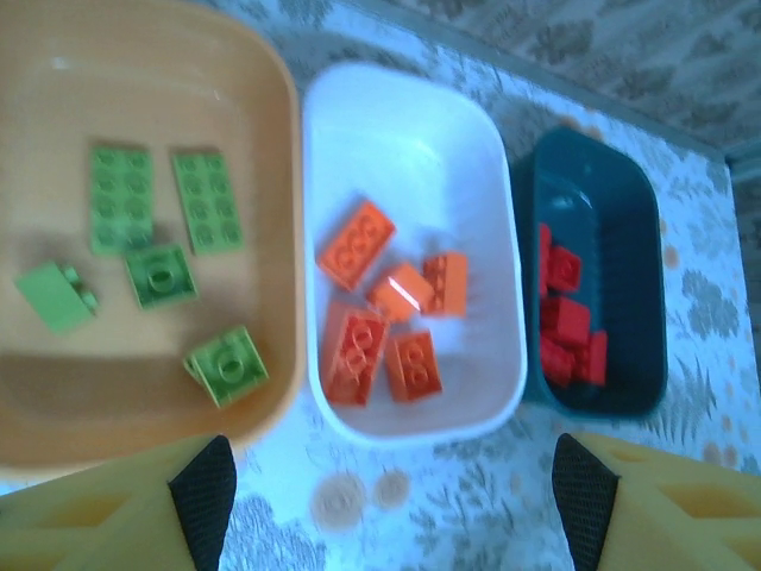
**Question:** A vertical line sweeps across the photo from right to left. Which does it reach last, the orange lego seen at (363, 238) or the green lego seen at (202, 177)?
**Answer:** the green lego

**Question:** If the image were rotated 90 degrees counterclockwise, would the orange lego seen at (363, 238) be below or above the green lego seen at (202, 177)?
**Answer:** above

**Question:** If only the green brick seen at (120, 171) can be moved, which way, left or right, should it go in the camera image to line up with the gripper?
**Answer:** right

